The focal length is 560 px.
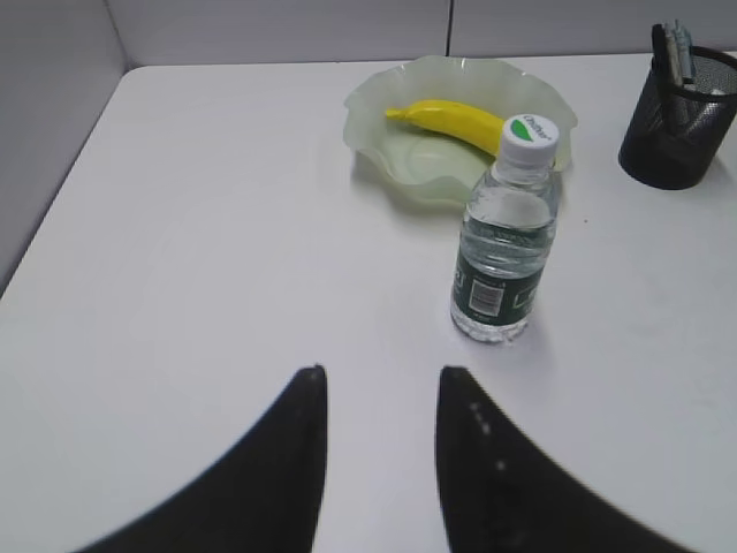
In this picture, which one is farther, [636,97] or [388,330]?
[636,97]

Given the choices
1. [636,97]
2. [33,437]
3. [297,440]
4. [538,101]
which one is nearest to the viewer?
[297,440]

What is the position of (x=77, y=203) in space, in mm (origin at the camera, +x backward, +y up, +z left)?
(-529, 47, 270)

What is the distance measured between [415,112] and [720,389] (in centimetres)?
35.4

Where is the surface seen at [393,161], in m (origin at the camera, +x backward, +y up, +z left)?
(-0.563, 0.092, -0.024)

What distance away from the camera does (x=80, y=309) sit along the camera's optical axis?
445 millimetres

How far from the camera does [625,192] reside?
1.734 ft

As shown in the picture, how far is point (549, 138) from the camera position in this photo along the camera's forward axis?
0.300 meters

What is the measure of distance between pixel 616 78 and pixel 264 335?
511 millimetres

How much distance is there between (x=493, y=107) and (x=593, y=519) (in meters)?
0.558

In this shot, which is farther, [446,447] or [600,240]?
[600,240]

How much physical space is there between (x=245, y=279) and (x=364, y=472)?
0.187 metres

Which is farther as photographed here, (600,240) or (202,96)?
(202,96)

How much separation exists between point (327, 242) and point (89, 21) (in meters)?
0.376

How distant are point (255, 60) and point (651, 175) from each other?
1.521 ft

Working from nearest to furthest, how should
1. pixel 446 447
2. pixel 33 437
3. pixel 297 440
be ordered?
pixel 297 440, pixel 446 447, pixel 33 437

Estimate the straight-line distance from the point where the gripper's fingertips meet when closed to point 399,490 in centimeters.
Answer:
25.2

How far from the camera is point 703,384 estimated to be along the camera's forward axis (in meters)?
0.393

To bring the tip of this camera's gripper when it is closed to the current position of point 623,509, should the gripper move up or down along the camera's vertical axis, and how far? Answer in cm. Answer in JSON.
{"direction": "down", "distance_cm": 11.6}

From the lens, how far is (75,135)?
1.927 ft

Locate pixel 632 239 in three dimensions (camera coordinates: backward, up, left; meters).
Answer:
(-0.488, 0.013, -0.226)

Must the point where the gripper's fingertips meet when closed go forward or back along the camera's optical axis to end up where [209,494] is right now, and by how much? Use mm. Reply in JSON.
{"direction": "back", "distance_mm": 47}

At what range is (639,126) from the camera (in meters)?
0.513

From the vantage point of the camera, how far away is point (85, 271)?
0.472m

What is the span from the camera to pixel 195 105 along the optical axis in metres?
0.638

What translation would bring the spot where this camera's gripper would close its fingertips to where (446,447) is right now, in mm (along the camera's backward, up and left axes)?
(13, -1, -12)

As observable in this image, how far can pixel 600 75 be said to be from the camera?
0.669 metres
